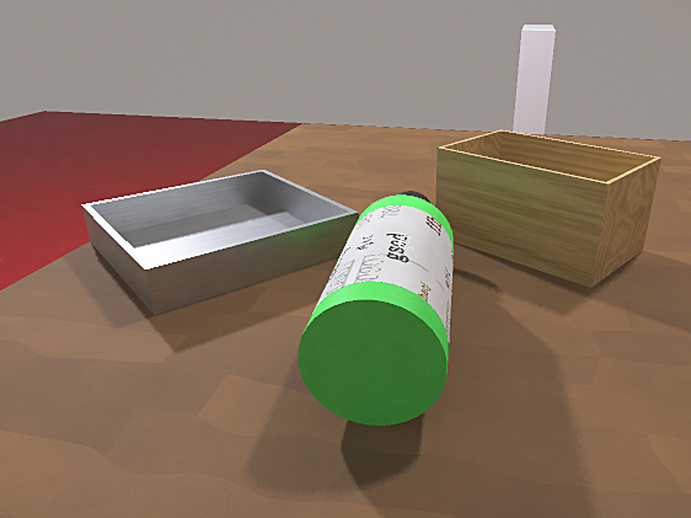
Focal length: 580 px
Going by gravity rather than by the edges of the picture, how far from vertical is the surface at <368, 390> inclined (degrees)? 0°
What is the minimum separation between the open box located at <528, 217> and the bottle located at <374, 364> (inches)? 1in
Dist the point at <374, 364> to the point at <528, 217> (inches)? 7in
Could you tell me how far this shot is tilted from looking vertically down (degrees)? 65°
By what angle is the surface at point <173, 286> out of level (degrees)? 90°
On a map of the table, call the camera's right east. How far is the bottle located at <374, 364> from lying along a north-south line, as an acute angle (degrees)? 12°
